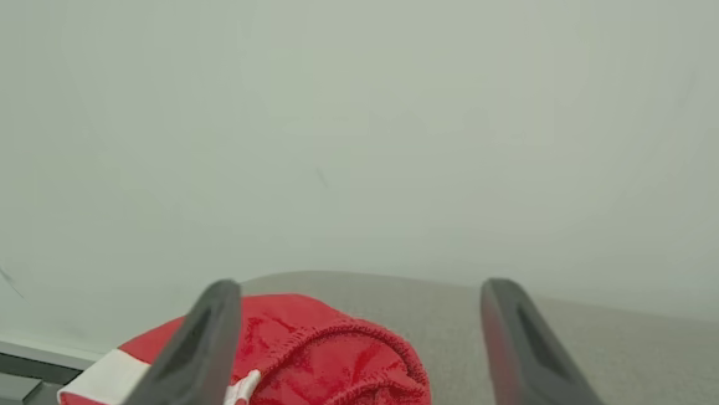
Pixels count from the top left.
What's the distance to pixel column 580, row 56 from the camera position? Estimated at 20.2 inches.
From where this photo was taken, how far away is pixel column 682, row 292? 21.6 inches from the camera.
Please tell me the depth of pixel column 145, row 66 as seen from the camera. I'd say 24.7 inches.
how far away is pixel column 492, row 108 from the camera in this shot Around 21.4 inches.
